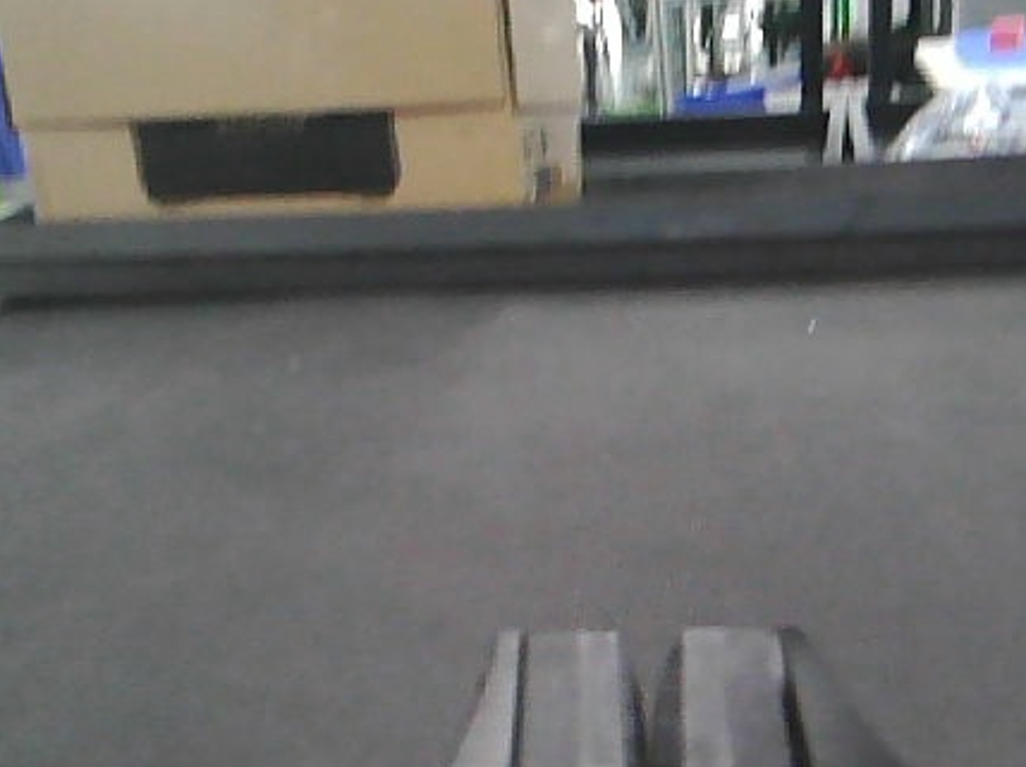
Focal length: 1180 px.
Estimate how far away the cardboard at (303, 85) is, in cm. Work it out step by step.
Real span: about 52.5 cm
Edges: (10, 102), (579, 70)
Span in pixels = sqrt((579 - 10)^2 + (102 - 70)^2) = 570 px
Depth = focal length * real span / span in pixels = 1180 * 52.5 / 570 = 108.7 cm
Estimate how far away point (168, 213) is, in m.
1.12
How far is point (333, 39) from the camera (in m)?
1.03
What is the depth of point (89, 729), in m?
0.53
